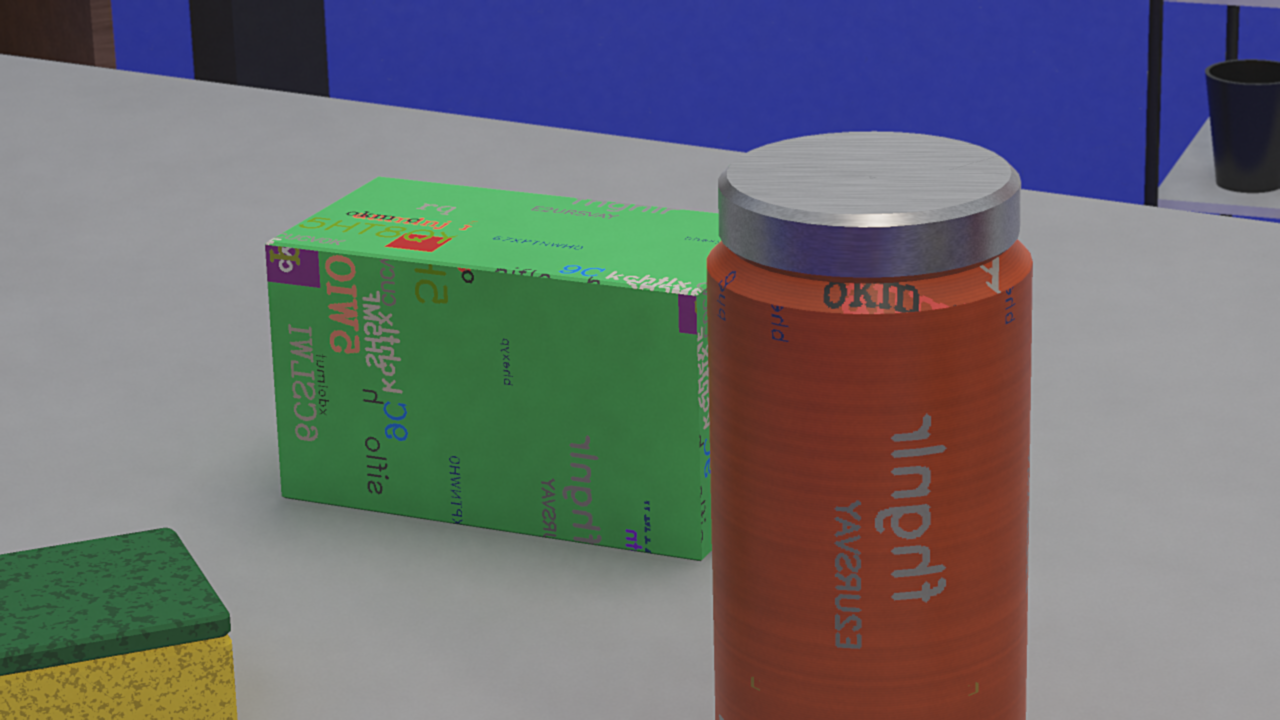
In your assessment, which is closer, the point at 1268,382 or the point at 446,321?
the point at 446,321

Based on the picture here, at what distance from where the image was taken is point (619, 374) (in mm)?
905

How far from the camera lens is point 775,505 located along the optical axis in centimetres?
72.4

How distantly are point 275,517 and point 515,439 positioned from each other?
7.6cm

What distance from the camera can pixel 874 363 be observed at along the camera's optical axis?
705 millimetres

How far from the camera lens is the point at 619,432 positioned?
0.910m

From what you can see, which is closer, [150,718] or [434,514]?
[150,718]

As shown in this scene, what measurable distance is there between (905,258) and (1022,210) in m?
0.505

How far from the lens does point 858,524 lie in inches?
28.27

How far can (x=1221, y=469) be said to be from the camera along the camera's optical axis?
96.6 centimetres

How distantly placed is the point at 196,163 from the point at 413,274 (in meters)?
0.377

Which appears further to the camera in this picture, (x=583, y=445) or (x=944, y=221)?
(x=583, y=445)

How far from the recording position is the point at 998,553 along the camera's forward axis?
733 millimetres

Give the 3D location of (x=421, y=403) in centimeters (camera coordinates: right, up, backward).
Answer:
(-6.0, -1.2, -93.3)

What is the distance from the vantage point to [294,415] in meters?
0.952

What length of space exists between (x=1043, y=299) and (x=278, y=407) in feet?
0.924

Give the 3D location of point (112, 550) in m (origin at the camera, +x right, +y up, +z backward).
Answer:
(-0.132, -0.048, -0.850)
